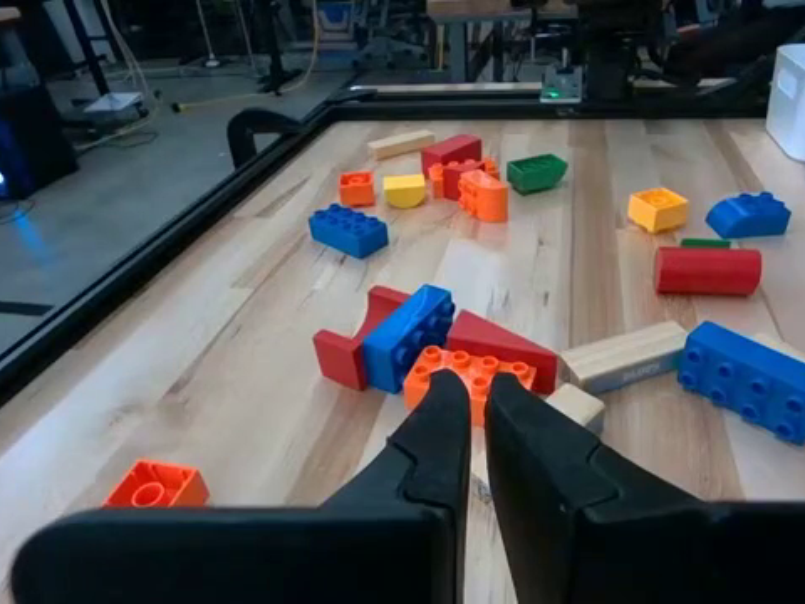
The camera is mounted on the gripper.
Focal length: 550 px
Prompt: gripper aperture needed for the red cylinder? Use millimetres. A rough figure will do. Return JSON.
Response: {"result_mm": 28}

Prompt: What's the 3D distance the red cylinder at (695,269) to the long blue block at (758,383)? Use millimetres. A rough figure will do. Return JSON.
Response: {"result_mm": 109}

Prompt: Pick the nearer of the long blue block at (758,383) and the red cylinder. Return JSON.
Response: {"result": "long blue block"}

